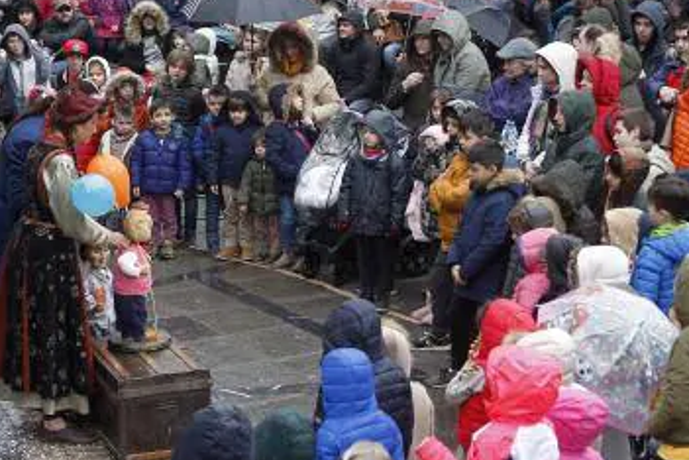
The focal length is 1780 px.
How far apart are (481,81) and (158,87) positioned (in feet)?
9.24

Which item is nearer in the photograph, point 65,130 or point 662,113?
point 65,130

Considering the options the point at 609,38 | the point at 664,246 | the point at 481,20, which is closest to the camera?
the point at 664,246

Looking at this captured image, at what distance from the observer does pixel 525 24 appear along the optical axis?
15.6 metres

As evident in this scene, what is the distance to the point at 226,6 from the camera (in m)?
14.9

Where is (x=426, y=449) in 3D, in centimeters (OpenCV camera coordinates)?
(31, 83, 671)

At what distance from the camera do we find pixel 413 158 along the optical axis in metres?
12.4

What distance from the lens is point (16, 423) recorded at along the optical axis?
1008 centimetres

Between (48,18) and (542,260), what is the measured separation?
9.87 m

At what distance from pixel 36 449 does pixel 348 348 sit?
323cm

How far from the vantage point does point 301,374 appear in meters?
11.0

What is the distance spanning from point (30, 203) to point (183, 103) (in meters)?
4.75

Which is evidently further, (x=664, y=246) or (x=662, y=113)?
(x=662, y=113)

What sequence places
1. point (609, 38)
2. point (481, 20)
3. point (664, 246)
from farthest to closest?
point (481, 20)
point (609, 38)
point (664, 246)

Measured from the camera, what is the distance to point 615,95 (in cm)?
1232

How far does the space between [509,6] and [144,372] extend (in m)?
6.75

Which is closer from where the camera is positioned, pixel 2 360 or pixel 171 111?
pixel 2 360

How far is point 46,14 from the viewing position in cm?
1856

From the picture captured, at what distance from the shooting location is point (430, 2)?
14182mm

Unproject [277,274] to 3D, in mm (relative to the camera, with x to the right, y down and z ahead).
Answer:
(-506, 335, 13523)

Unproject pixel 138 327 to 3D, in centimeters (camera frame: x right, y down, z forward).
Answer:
(-117, 55, 1010)

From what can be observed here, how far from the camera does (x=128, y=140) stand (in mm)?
13781

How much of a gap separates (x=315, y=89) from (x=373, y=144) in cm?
162
